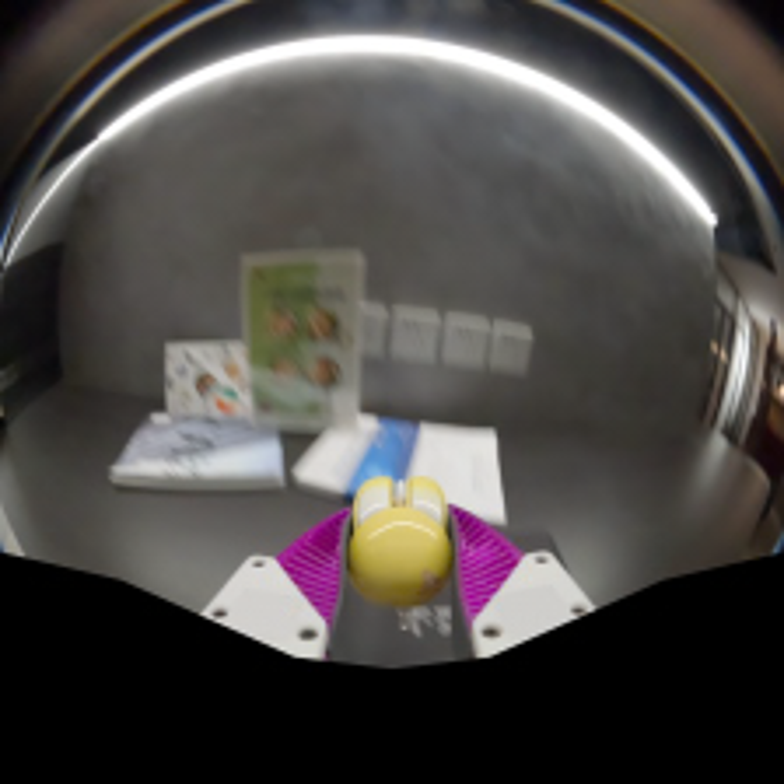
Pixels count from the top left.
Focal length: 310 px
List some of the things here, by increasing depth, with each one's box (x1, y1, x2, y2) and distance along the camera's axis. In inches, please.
blue and white booklet: [108, 413, 284, 490], 16.1 in
blue and white booklet: [290, 416, 508, 525], 19.6 in
white patterned card: [164, 340, 252, 420], 21.5 in
white wall socket: [360, 301, 388, 357], 22.4 in
white wall socket: [392, 304, 441, 364], 23.0 in
white wall socket: [441, 312, 490, 371], 23.3 in
white wall socket: [490, 318, 536, 374], 23.6 in

